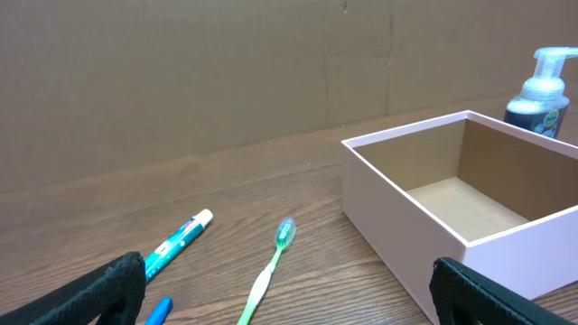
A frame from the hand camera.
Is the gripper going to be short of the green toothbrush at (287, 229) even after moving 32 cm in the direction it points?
No.
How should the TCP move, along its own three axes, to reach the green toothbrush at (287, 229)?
Left by 0.3 cm / down by 14.9 cm / forward by 20.4 cm.
